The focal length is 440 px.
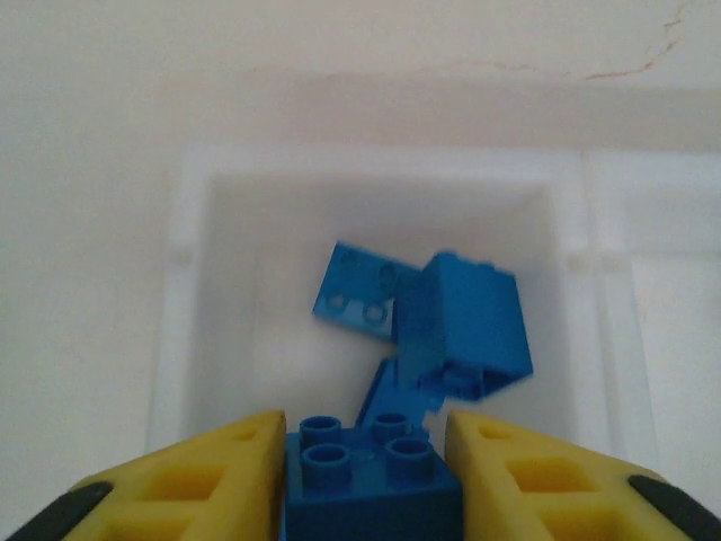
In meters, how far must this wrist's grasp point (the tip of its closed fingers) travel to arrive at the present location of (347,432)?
0.004

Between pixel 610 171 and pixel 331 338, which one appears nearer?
pixel 610 171

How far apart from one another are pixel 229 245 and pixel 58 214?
10.5 cm

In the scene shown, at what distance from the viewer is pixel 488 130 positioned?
0.218 m

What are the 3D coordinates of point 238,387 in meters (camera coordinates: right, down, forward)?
(-0.049, 0.047, 0.176)

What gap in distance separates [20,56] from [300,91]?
0.462 feet

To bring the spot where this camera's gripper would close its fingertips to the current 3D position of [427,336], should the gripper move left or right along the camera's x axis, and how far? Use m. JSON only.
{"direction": "right", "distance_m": 0.020}

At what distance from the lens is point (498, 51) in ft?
0.756

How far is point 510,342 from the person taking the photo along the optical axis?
0.135m

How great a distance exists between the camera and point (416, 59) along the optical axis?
22.7 centimetres

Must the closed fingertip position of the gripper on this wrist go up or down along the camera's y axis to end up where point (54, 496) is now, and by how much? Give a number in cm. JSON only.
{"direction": "down", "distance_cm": 5.6}

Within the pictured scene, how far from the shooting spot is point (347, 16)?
232 mm

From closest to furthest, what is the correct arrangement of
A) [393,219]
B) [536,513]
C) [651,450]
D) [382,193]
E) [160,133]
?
[536,513] → [651,450] → [382,193] → [393,219] → [160,133]

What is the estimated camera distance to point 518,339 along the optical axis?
137 mm

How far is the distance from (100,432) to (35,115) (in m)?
0.154

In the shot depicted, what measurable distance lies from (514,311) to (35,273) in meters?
0.201

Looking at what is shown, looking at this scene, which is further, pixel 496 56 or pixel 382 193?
pixel 496 56

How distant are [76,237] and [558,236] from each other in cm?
20.0

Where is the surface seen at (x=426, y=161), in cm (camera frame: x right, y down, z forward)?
(1.9, -3.2, 13.1)

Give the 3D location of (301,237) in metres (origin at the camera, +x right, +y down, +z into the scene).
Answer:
(-0.025, -0.014, 0.186)

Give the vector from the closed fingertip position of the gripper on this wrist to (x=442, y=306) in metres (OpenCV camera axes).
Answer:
(0.024, -0.024, 0.044)

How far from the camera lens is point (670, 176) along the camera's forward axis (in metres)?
0.133

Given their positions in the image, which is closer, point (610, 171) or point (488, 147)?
point (610, 171)

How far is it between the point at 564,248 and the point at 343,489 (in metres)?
0.090

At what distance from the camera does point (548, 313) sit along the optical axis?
0.416 feet

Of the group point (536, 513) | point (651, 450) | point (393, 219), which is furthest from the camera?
point (393, 219)

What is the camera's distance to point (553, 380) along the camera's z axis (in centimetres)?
12.2
